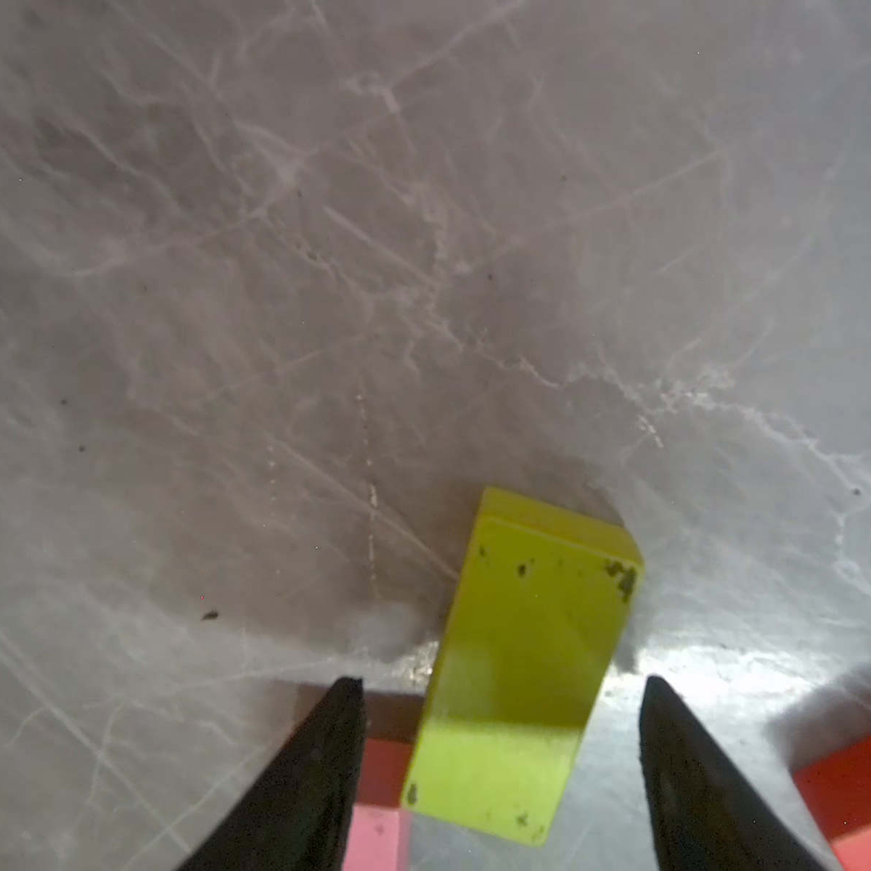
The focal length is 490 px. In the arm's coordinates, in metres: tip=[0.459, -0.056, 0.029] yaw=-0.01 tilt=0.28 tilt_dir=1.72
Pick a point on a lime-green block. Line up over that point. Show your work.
Lime-green block: pixel (523, 663)
Where the gripper would land: (497, 710)
Gap right in the picture: about 0.005 m
Gap up in the picture: about 0.013 m
Picture right, in the arm's axes = (cos(yaw), sin(yaw)) = (cos(-0.01), sin(-0.01)) = (1.000, -0.010)
Picture up, in the arm's axes = (-sin(yaw), cos(yaw)) = (0.010, 1.000)
Move = gap right * picture right + gap up * picture up = 0.005 * (1.000, -0.010) + 0.013 * (0.010, 1.000) = (0.005, 0.013) m
Target = tip + move = (0.459, -0.056) + (0.005, 0.013) = (0.464, -0.043) m
Length of the move = sqrt(0.005^2 + 0.013^2) = 0.014 m
Lined up before moving (within 0.02 m)? 0.014 < 0.02, so yes
